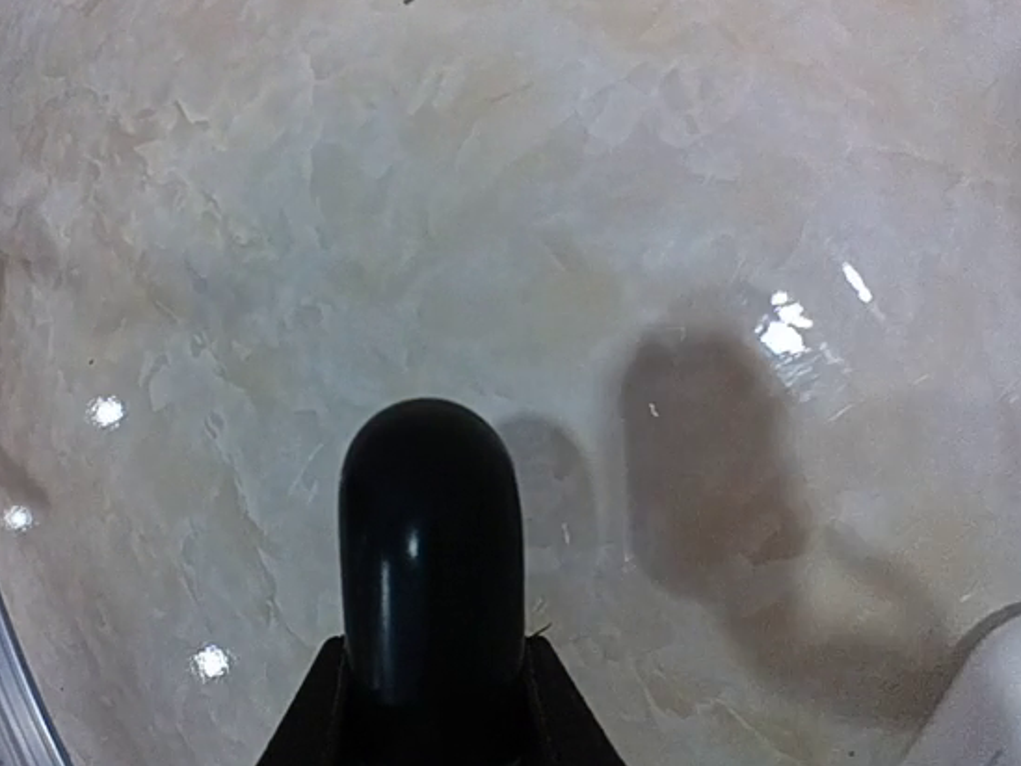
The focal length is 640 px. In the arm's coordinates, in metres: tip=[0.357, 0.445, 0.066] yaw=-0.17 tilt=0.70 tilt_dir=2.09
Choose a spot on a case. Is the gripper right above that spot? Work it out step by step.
Case: at (432, 547)
Spot straight below the gripper: (552, 572)
Offset right in the image ≈ 0.012 m (measured parallel to the ground, though from here the point appears left of the landing spot)
Offset up in the image ≈ 0.027 m
Image right, in the arm's axes = (cos(yaw), sin(yaw)) = (cos(-0.17), sin(-0.17)) = (0.986, -0.169)
Image up, in the arm's axes = (-sin(yaw), cos(yaw)) = (0.169, 0.986)
Move = offset right × image right + offset up × image up = 0.012 × (0.986, -0.169) + 0.027 × (0.169, 0.986) = (0.016, 0.025) m
Goal = tip + move = (0.357, 0.445) + (0.016, 0.025) = (0.373, 0.470) m
Length of the move = √(0.016² + 0.025²) = 0.030 m
Lined up (within 0.02 m)? 0.030 ≥ 0.02, so no
